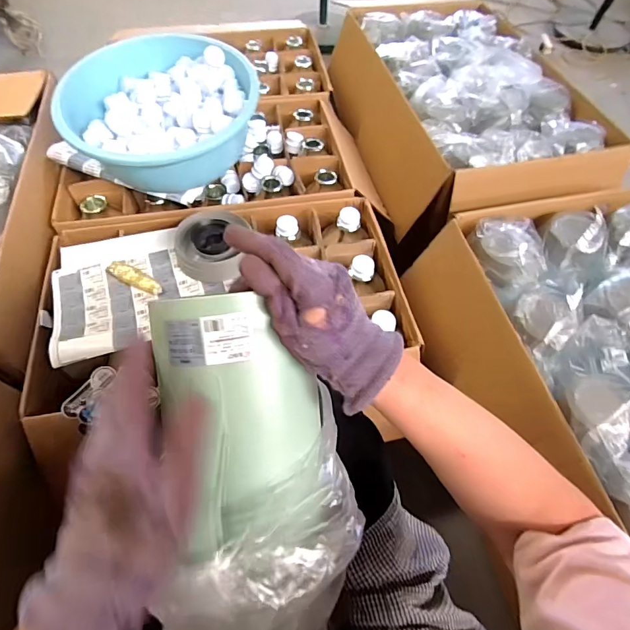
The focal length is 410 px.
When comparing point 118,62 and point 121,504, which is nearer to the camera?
point 121,504

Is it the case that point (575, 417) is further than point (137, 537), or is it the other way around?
point (575, 417)

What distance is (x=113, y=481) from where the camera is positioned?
23.2 centimetres

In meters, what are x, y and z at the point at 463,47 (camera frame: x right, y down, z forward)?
(0.387, -0.696, 1.007)

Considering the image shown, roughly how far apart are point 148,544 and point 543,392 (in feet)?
1.689

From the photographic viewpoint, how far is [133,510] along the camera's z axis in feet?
0.746

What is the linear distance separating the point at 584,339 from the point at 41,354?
778mm

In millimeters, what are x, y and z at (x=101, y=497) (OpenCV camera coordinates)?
(-114, 97, 231)

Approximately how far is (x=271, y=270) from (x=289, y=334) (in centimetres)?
4.7

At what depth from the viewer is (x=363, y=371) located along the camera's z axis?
302 millimetres

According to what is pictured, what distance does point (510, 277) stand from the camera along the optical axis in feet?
2.250

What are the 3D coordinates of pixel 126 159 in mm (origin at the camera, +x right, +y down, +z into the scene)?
(-334, -278, 720)

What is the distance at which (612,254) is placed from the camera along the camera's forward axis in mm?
723

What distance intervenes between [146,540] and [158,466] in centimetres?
3.6

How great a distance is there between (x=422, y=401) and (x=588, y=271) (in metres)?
0.578

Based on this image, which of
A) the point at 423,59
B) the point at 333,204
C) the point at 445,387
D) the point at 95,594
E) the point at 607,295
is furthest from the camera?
the point at 423,59

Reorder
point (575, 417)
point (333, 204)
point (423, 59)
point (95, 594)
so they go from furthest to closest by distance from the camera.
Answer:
1. point (423, 59)
2. point (333, 204)
3. point (575, 417)
4. point (95, 594)

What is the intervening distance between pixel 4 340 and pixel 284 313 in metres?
0.529

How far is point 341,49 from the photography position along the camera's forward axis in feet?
3.652

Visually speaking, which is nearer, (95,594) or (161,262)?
(95,594)

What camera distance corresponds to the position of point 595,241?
695 millimetres

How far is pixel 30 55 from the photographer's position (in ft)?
5.444

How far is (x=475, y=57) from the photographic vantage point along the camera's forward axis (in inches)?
38.25
